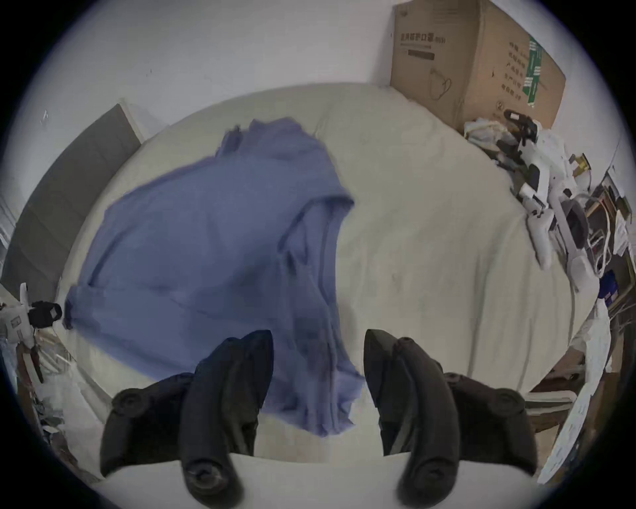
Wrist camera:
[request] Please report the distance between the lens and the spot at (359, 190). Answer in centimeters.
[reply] 23.9 cm
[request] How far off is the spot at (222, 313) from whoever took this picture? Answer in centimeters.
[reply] 19.6 cm
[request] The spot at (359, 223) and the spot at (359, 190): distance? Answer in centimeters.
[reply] 5.7 cm
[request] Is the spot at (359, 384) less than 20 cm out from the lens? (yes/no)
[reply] yes
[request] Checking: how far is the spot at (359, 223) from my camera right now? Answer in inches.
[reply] 8.4 in
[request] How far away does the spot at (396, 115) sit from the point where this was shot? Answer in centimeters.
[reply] 38.5 cm
